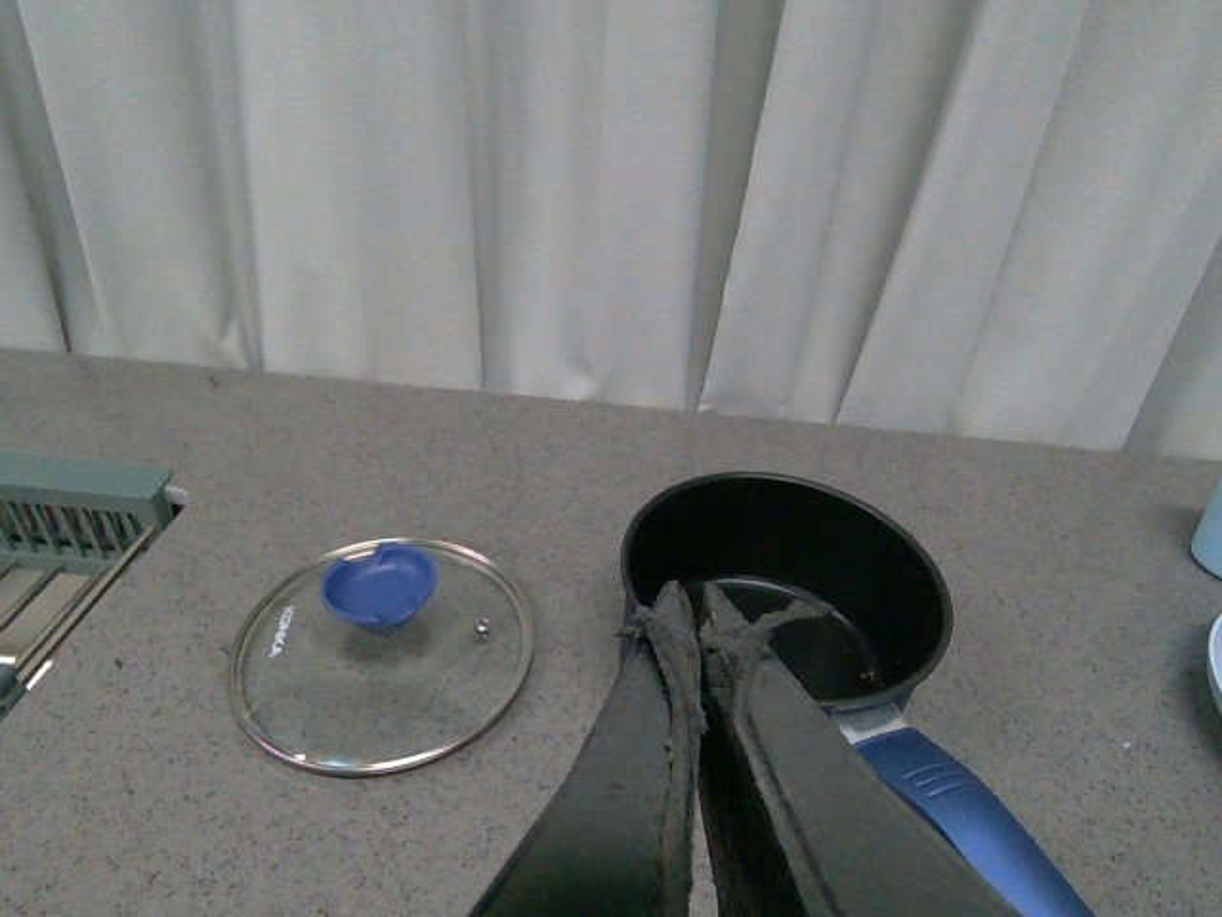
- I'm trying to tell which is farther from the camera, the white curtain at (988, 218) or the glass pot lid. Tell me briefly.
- It's the white curtain.
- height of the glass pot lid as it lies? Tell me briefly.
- It's 5.7 centimetres tall.
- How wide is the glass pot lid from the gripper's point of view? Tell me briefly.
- Close to 16.9 centimetres.
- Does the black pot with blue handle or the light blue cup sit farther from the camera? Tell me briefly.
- Farther: the light blue cup
